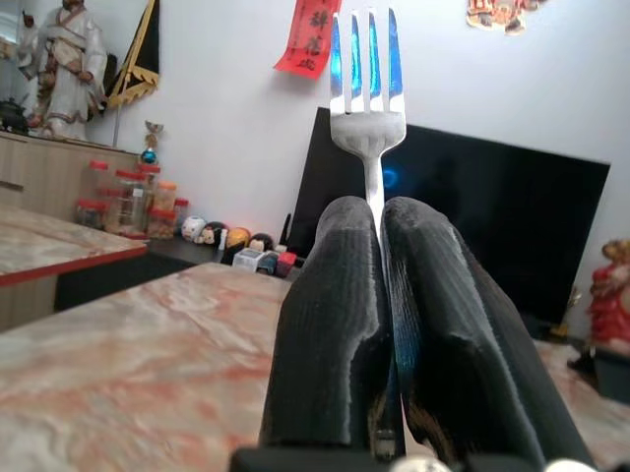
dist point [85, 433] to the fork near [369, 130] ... 31.3 cm.
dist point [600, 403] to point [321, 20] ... 168.1 cm.
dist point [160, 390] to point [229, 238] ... 138.6 cm.
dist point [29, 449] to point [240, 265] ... 114.8 cm.
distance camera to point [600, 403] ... 55.4 cm.
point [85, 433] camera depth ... 29.1 cm.
